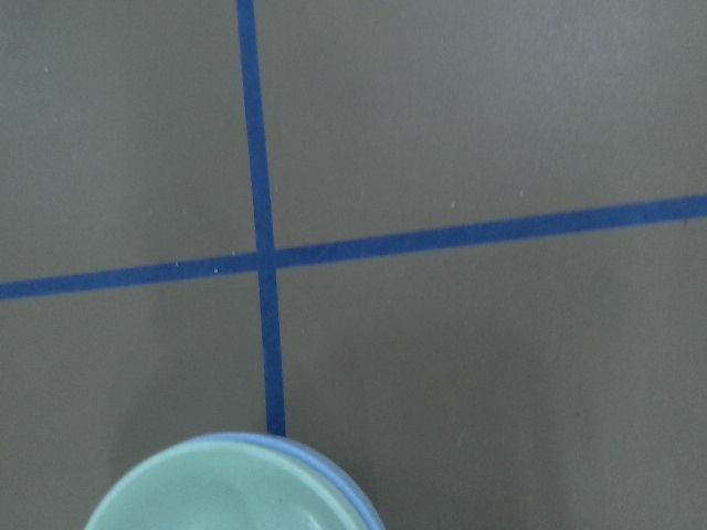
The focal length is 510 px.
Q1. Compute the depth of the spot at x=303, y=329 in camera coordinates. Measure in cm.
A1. 25.8 cm

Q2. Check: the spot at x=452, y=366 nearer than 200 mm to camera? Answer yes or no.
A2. No

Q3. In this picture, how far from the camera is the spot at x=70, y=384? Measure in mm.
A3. 282 mm

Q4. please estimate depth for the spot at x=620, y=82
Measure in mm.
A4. 238 mm

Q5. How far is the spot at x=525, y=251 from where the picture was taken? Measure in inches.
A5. 9.4 in

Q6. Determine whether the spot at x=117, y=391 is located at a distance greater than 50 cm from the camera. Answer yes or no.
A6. No

